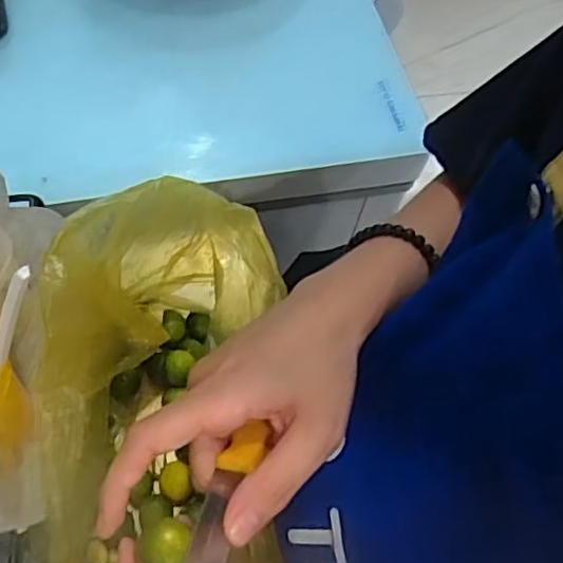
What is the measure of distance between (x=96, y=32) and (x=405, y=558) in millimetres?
549

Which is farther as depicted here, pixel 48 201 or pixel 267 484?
pixel 48 201

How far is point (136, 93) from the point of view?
2.030 ft

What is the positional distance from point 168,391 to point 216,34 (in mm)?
376

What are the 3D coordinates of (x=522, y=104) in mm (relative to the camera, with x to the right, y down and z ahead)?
(112, -88, 334)

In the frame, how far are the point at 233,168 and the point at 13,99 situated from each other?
229 mm

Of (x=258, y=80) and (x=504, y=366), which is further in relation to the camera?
(x=258, y=80)

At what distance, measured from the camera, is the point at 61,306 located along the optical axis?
0.388m

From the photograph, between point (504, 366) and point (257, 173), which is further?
point (257, 173)

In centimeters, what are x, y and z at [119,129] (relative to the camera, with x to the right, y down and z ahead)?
(-15.8, -14.8, 60.0)

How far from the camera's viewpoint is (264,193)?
615 millimetres

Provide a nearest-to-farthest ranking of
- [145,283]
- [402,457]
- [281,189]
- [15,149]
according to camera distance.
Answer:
[402,457] < [145,283] < [15,149] < [281,189]

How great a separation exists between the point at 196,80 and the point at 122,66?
3.09 inches

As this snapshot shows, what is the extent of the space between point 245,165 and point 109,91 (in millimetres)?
162

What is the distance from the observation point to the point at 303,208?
2.132 feet

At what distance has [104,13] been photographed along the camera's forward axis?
0.648 metres

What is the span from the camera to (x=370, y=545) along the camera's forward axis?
340mm

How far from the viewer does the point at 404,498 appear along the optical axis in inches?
12.98

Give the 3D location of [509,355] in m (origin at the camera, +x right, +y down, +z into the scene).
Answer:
(0.087, 0.027, 0.287)

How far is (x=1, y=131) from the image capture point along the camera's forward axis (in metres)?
0.564

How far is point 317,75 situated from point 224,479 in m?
0.463

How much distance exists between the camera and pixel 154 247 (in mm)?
504

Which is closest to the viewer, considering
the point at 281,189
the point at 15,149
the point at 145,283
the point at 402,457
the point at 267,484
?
the point at 267,484
